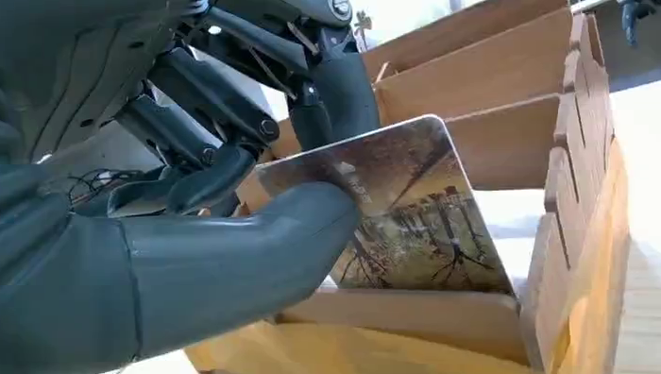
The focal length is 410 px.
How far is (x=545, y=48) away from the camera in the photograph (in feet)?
0.67

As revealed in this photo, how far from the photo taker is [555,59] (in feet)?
0.67

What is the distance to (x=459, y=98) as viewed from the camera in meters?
0.23

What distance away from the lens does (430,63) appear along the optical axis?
231mm

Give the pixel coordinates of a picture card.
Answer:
[405, 213]
